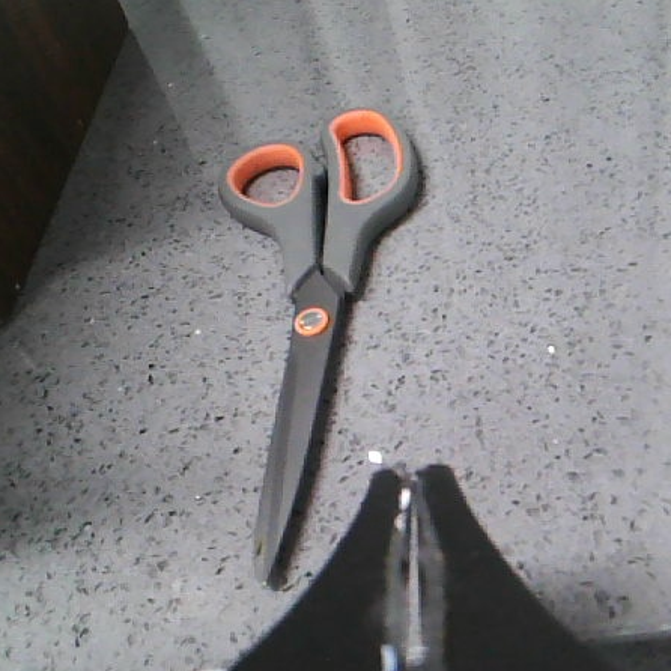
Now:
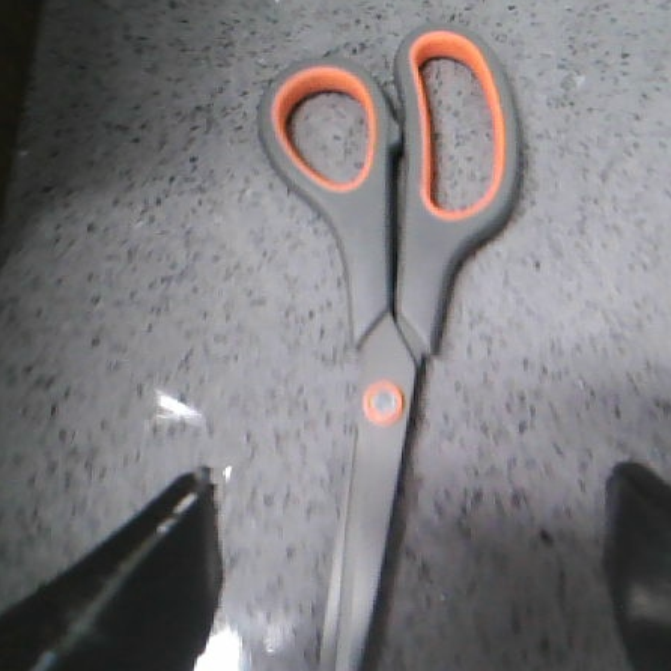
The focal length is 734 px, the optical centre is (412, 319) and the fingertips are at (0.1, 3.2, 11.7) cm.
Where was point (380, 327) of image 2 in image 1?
[309, 279]
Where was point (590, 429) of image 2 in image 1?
[494, 318]
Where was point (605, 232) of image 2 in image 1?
[493, 201]
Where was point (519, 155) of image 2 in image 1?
[419, 170]
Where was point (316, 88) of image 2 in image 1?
[263, 164]
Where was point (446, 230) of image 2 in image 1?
[358, 210]
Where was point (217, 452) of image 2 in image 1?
[177, 395]
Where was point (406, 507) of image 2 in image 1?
[337, 400]
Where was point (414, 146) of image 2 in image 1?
[334, 172]
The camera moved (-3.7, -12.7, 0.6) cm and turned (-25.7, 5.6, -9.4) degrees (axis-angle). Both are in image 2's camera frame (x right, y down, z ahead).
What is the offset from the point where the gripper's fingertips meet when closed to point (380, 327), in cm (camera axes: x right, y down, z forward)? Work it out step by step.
Same point in image 1: (309, 279)
Lens distortion: small
With the camera's turn undone = (309, 279) rotated by (25.7, -5.6, 9.4) degrees = (252, -115)
Shift in y = -115 - 327 = -442 px
Pixels from centre = -115 - 319 = -434 px
Depth = (focal length * move down - pixels from centre * move ahead) / shift = (734 * (-12.7) - (-434) * 0.6) / (-442) = (-9321.8 - (-260.4)) / (-442) = -9061.4 / (-442) = 20.5 cm
Right of the camera = (x - centre x) * depth / focal length = (380 - 412) * 20.5 / 734 = -0.9 cm
Down from the camera = (y - centre y) * depth / focal length = (327 - 319) * 20.5 / 734 = 0.2 cm
From the fingertips = (right, down, depth) - fingertips = (-0.9, 0.2, 20.5) - (0.1, 3.2, 11.7) = (-1.0, -3.0, 8.8) cm
Between the fingers? no
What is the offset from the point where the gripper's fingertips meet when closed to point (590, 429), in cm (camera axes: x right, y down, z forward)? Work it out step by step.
Same point in image 1: (494, 318)
Lens distortion: small
With the camera's turn undone = (494, 318) rotated by (25.7, -5.6, 9.4) degrees = (454, -23)
Shift in y = -23 - 429 = -452 px
Pixels from centre = -23 - 319 = -342 px
Depth = (focal length * move down - pixels from centre * move ahead) / shift = (734 * (-12.7) - (-342) * 0.6) / (-452) = (-9321.8 - (-205.2)) / (-452) = -9116.6 / (-452) = 20.2 cm
Right of the camera = (x - centre x) * depth / focal length = (590 - 412) * 20.2 / 734 = 4.9 cm
Down from the camera = (y - centre y) * depth / focal length = (429 - 319) * 20.2 / 734 = 3.0 cm
From the fingertips = (right, down, depth) - fingertips = (4.9, 3.0, 20.2) - (0.1, 3.2, 11.7) = (4.8, -0.2, 8.5) cm
Between the fingers? no
